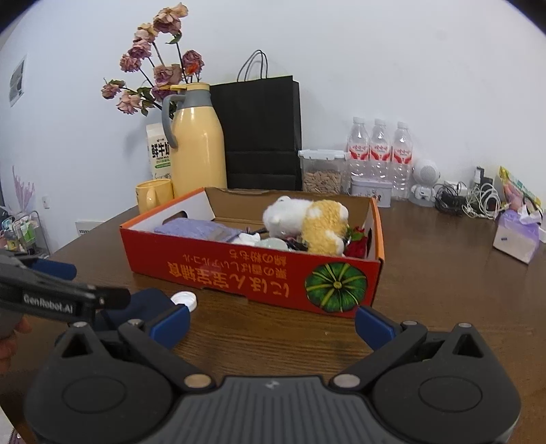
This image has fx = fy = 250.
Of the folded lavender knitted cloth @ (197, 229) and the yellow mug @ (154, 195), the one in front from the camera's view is the folded lavender knitted cloth.
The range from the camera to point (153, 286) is 12 inches.
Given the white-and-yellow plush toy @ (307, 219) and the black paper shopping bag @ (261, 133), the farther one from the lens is the black paper shopping bag.
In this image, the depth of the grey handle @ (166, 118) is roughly 19 inches.
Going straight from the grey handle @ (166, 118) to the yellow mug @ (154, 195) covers 7 inches.
